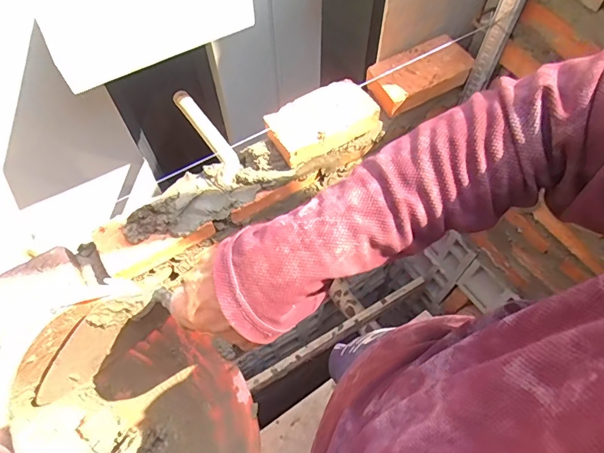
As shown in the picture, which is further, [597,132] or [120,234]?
[120,234]

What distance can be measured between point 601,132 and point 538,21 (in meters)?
0.561

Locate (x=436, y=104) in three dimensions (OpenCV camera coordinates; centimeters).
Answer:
(26.6, -24.1, 86.0)

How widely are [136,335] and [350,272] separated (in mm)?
276

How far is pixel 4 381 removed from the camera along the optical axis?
30.0 centimetres

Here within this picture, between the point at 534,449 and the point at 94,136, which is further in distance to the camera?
the point at 94,136

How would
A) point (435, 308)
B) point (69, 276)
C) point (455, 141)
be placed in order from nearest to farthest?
point (455, 141), point (69, 276), point (435, 308)

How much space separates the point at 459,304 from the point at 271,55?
1.324 meters

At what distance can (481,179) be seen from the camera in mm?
285

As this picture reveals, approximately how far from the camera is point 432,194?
291 millimetres

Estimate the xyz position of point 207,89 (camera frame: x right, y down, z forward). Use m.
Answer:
(-0.449, -0.646, 2.060)

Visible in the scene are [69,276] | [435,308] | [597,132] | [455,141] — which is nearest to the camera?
[597,132]

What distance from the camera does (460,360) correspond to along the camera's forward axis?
279 millimetres

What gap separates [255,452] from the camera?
0.427 metres

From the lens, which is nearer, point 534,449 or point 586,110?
point 534,449

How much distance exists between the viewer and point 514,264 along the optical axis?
1.060 m

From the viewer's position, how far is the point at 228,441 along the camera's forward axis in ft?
1.460

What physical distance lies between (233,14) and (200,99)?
51.0cm

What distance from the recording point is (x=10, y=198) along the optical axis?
176.0cm

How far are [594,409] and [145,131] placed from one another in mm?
2309

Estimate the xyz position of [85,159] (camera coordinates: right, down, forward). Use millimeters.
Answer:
(-978, -304, 1970)

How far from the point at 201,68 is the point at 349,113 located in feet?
4.607

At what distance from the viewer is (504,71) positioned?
0.814 metres
